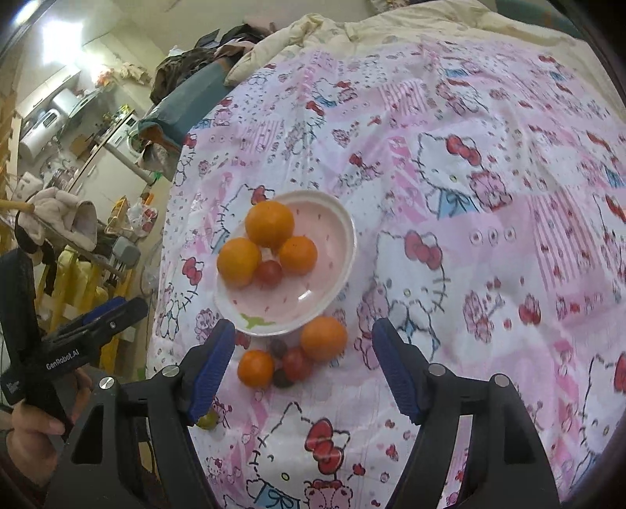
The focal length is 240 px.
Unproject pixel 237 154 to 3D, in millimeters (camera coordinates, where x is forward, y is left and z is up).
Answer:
(436, 131, 211)

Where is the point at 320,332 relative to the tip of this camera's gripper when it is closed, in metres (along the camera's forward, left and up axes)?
(0.079, -0.014, -0.027)

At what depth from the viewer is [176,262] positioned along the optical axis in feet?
1.225

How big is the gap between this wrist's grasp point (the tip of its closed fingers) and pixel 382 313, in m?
0.111

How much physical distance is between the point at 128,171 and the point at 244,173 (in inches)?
99.74

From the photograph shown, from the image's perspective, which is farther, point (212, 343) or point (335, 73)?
point (335, 73)

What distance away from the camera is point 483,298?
0.585ft

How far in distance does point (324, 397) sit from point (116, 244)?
2.106 meters

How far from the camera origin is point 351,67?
1.548ft

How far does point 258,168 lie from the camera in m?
0.411

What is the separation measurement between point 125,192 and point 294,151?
2508 mm

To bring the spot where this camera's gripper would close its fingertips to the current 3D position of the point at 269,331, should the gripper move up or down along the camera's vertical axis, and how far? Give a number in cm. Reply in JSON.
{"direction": "down", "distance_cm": 3.6}

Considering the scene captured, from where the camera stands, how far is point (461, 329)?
0.579ft

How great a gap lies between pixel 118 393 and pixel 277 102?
1.992 feet

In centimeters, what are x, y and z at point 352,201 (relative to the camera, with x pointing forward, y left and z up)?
(29.5, -6.2, 7.5)

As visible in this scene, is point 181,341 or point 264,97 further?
point 264,97

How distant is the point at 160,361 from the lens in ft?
0.962

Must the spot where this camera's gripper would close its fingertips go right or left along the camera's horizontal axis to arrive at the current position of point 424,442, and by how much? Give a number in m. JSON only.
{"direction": "right", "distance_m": 0.031}

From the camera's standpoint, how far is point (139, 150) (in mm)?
2025

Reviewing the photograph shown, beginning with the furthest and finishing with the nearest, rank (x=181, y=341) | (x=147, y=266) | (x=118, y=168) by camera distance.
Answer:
(x=118, y=168)
(x=147, y=266)
(x=181, y=341)

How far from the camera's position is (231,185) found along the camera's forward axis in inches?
16.09

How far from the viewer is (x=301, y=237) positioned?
0.277 meters

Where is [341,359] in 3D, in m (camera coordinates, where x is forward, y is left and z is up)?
(0.216, -0.037, -0.094)

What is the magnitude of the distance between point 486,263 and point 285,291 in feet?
0.743

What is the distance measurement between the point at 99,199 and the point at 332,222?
99.25 inches

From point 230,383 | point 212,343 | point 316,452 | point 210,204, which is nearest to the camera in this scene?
point 212,343

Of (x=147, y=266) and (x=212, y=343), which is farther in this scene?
(x=147, y=266)
